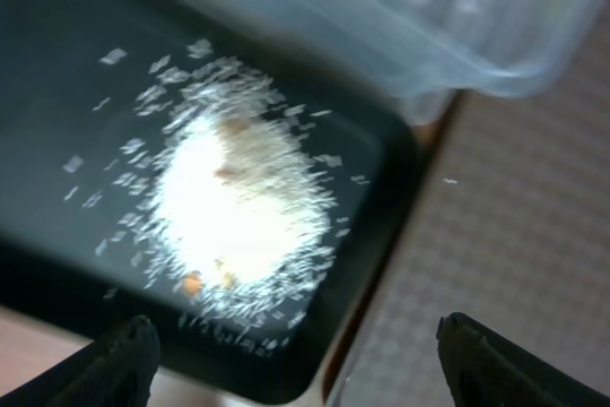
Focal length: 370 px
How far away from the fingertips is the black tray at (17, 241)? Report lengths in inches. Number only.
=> 8.3
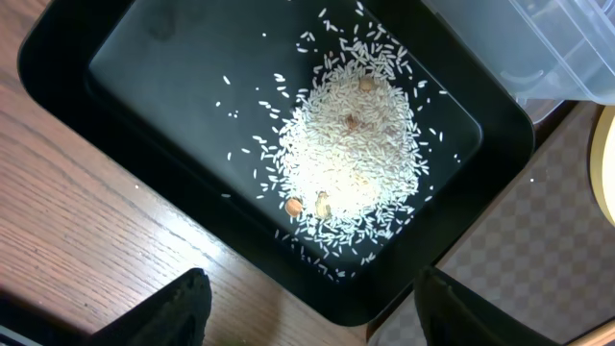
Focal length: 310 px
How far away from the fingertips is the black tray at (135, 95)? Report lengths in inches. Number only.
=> 7.5
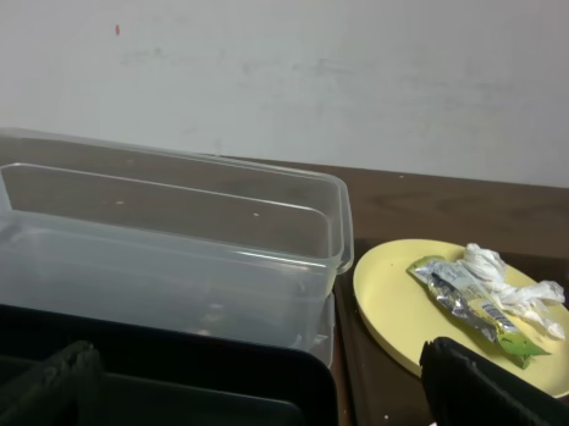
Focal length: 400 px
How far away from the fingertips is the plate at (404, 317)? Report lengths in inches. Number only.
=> 10.9
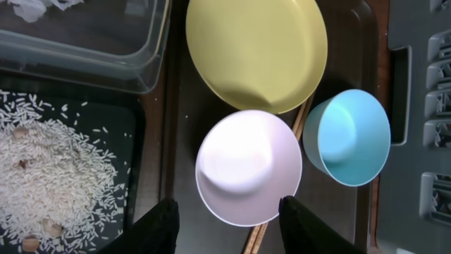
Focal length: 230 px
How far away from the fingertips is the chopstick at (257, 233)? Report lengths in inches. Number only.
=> 8.7
